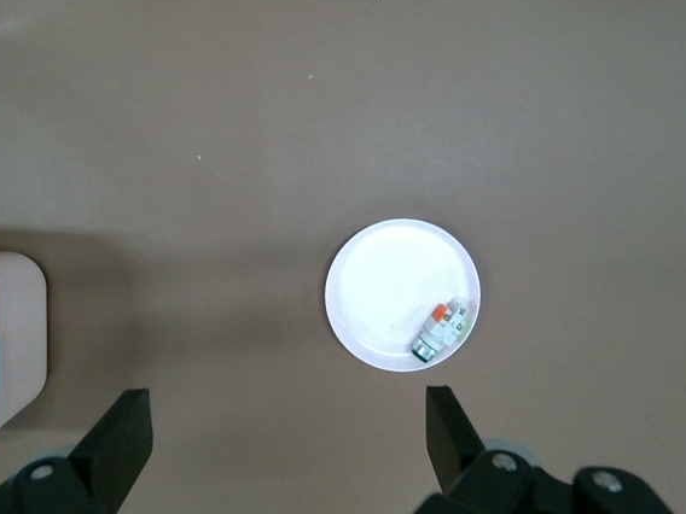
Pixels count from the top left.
What's the camera depth reading for the plate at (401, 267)?
572 millimeters

My fingers vs the plate: how far apart, left to right?
Right by 116 millimeters

